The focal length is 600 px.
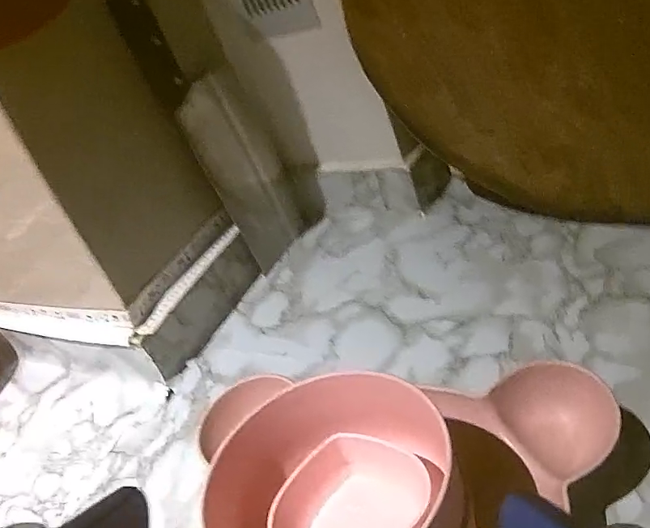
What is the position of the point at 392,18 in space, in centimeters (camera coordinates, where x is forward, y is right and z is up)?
(44.4, 5.2, 19.4)

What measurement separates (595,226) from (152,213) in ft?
1.235

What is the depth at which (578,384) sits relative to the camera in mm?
287

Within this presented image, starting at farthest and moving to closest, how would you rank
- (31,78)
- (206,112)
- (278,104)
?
(278,104) > (206,112) > (31,78)

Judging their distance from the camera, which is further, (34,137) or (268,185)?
(268,185)

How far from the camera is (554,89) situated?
422 millimetres

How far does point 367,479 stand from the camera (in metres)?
0.276

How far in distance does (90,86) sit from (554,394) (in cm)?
39.8

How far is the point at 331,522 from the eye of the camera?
26.6 cm

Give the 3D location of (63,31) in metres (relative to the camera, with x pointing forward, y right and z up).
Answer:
(0.413, -0.199, 0.186)

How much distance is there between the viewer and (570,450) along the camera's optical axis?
27.6cm

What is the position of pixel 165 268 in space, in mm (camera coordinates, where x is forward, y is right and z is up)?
(512, -138, -2)

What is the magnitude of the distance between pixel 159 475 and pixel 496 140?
1.230ft

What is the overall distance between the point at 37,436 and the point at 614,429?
0.494 metres

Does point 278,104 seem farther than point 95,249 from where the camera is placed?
Yes

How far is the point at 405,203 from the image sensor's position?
1.906 ft

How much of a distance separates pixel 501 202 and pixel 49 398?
1.590 ft

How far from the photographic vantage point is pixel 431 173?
0.586 m

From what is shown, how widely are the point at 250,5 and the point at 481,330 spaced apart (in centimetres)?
35.2

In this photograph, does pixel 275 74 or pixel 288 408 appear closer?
pixel 288 408

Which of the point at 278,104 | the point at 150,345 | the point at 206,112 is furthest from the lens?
the point at 278,104

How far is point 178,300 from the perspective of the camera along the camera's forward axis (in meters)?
0.506

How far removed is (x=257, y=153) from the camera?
1.922ft
